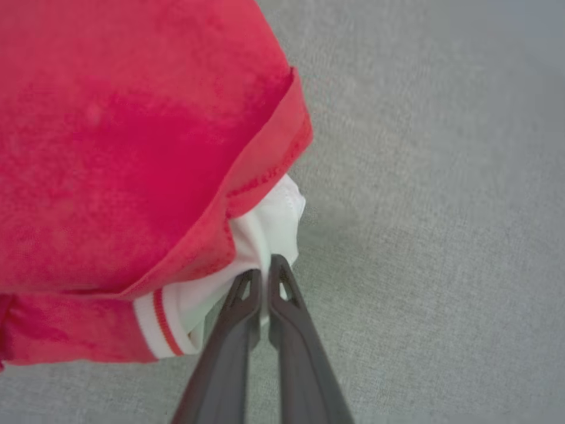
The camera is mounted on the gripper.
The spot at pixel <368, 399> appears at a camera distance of 0.164 m.
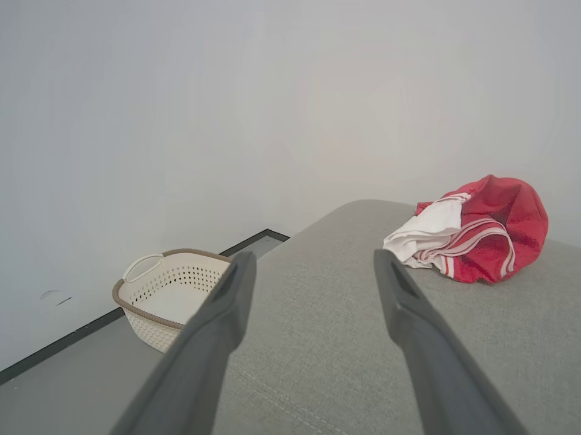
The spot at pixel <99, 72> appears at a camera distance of 0.620 m.
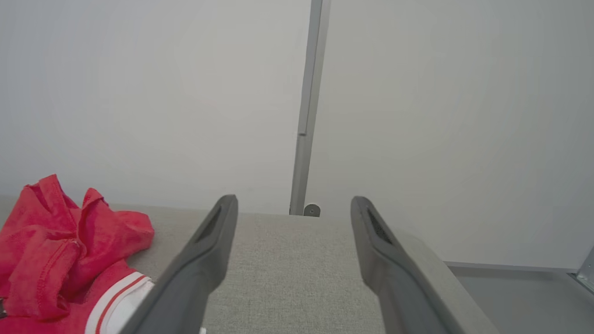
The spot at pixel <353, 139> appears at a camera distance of 0.692 m.
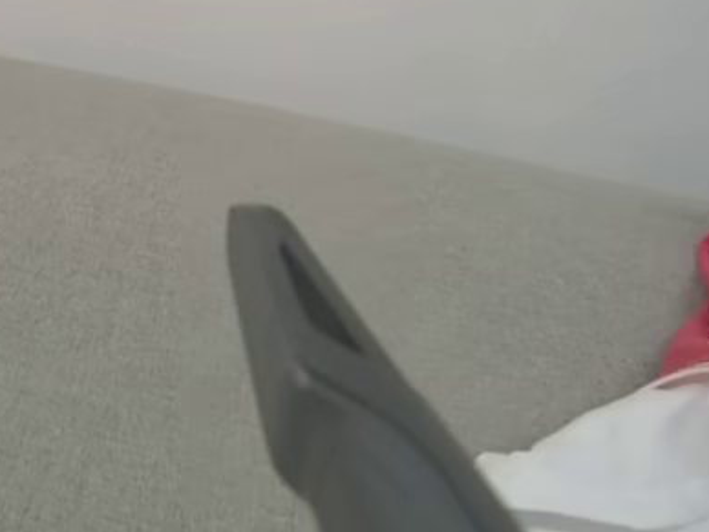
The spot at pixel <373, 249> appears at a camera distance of 0.412 m.
